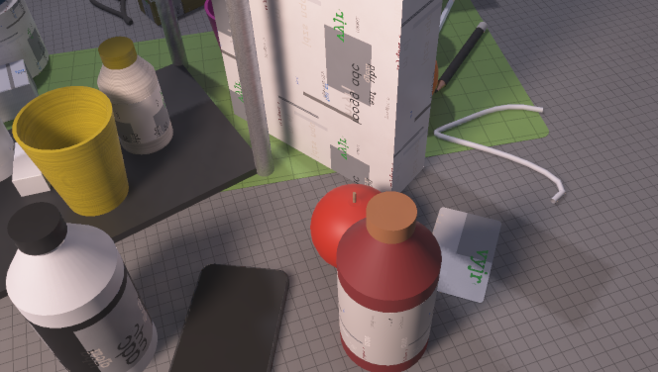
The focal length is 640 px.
**Question:** What's the range from the camera to the card at [465, 252]? Tell me briefly.
**Answer:** Estimated at 539 millimetres.

**Question:** Is it the case that the surface at [500, 112] lies farther from the camera than the surface at [182, 312]? Return a boolean.
**Answer:** True

**Question:** Depth reading at the bottle at [134, 97]? Answer in a sentence.
**Answer:** The camera is 565 millimetres from the bottle at [134, 97].

**Question:** Tell me which of the surface at [152, 307] and the surface at [517, 153] sits nearer to the lens. Answer in a sentence.
**Answer:** That would be the surface at [152, 307].

**Question:** Estimate the distance between the camera and the surface at [485, 248]. Tell me briefly.
**Answer:** Depth: 541 millimetres.

